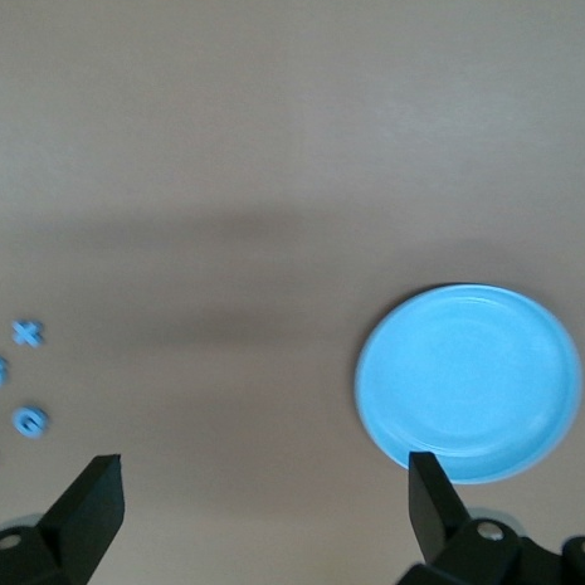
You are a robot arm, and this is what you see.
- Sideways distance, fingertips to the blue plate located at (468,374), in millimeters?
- About 177 mm to the right.
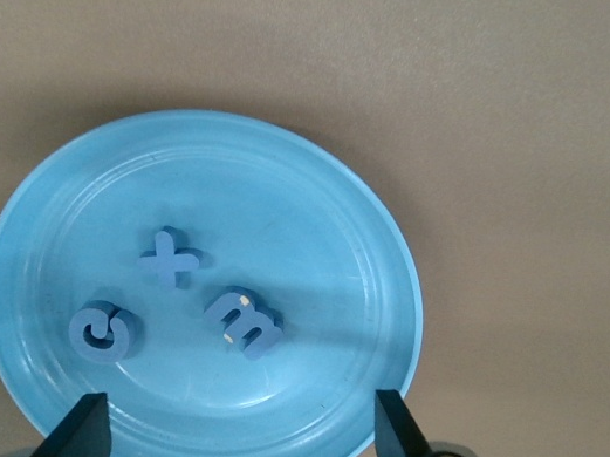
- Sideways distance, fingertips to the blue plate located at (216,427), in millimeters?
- About 18 mm to the left.
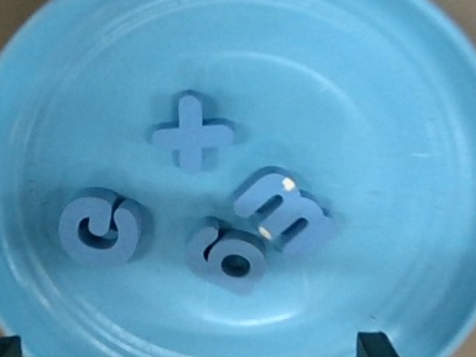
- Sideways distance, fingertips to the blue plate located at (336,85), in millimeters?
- About 51 mm to the right.
